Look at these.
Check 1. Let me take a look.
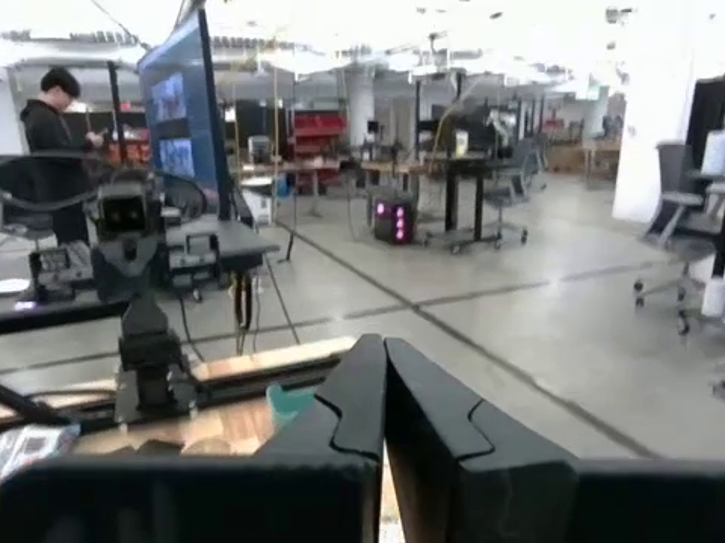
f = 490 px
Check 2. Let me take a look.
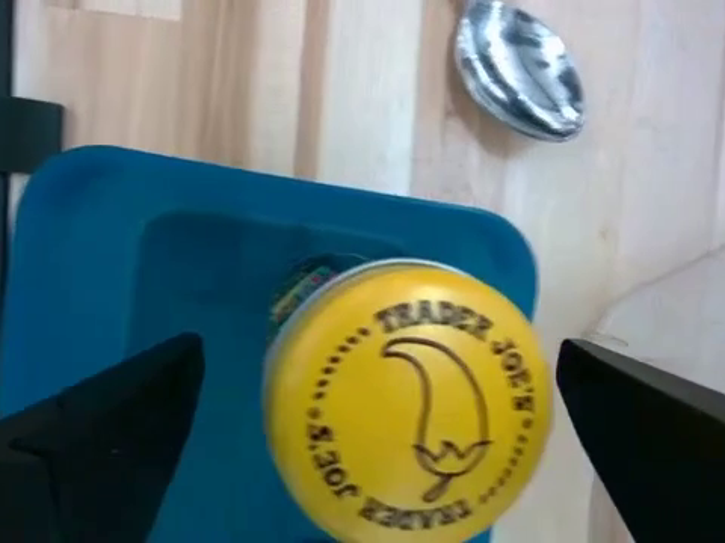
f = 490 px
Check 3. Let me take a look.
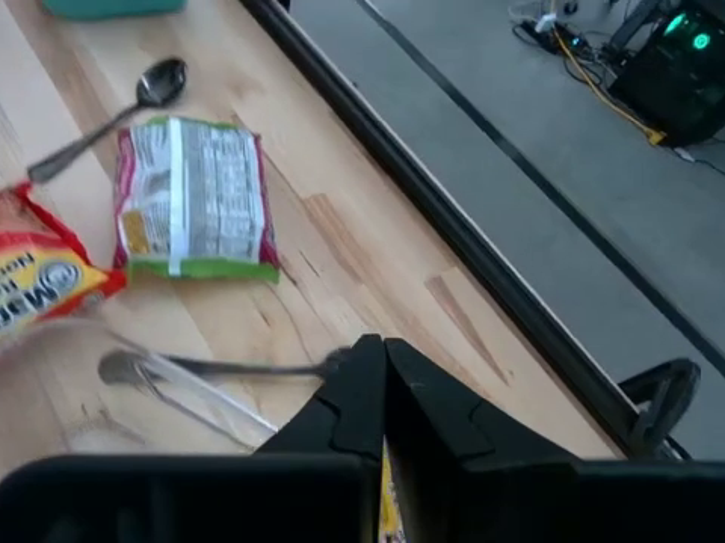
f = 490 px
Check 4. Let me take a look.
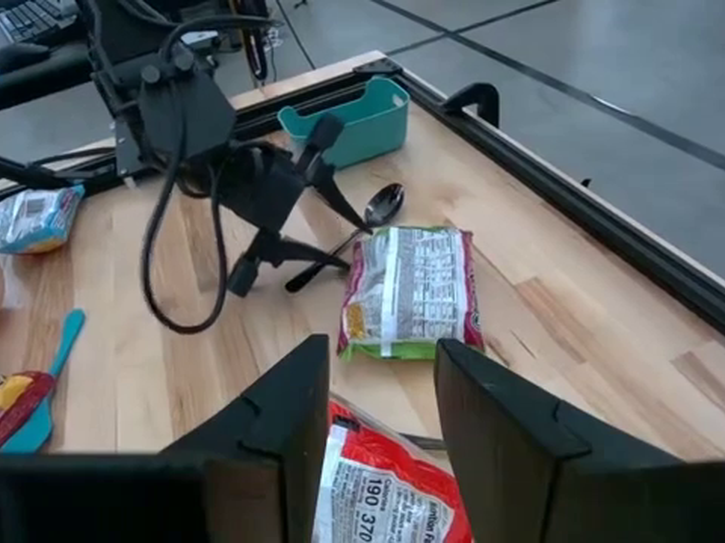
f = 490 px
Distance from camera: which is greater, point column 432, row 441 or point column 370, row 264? Point column 370, row 264.
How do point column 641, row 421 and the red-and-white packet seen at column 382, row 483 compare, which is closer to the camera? The red-and-white packet seen at column 382, row 483.
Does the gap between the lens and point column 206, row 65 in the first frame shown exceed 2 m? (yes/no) No.
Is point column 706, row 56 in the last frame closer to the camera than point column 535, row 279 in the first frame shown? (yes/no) Yes.
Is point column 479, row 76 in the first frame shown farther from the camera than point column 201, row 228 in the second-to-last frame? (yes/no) Yes.
